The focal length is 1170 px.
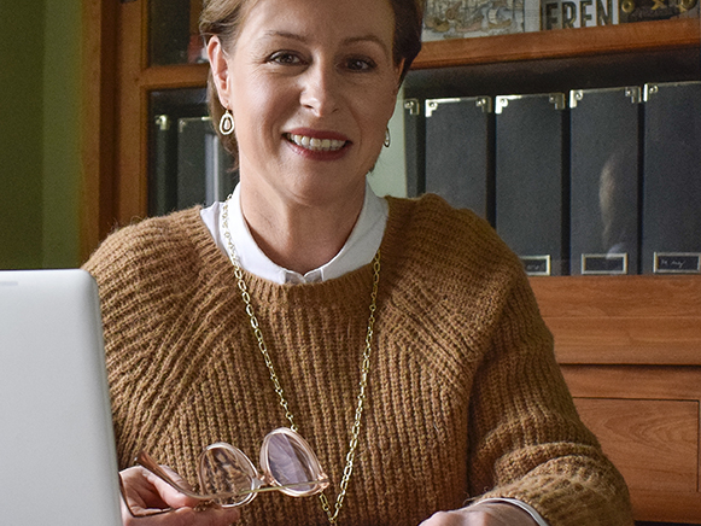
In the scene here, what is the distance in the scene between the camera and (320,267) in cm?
137

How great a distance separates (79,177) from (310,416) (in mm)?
1370

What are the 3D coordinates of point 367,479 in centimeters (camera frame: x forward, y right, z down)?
(124, 2, 23)

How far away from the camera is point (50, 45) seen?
252 cm

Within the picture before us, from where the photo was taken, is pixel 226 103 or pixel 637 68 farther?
pixel 637 68

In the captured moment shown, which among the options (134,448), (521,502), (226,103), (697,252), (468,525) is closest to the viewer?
(468,525)

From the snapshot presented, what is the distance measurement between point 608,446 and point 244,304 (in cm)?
69

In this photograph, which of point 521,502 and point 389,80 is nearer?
point 521,502

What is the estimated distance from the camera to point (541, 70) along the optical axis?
1.95m

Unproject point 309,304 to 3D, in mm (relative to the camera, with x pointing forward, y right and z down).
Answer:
(1321, -47, 48)

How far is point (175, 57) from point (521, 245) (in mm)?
775

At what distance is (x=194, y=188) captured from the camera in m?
2.19

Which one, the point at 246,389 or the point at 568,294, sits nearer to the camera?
the point at 246,389

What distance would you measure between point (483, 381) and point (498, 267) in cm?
15

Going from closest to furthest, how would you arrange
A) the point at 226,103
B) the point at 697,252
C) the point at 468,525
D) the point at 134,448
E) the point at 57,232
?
the point at 468,525
the point at 134,448
the point at 226,103
the point at 697,252
the point at 57,232

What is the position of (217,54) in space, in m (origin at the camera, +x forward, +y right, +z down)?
(1.50, -0.17, -0.26)

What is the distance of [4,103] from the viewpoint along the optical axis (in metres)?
2.40

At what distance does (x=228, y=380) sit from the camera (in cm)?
128

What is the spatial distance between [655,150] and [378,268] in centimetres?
68

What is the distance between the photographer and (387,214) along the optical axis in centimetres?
143

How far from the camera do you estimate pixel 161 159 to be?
7.30ft

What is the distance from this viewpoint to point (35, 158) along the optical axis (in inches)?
98.2

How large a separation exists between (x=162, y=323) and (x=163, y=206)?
0.95 meters
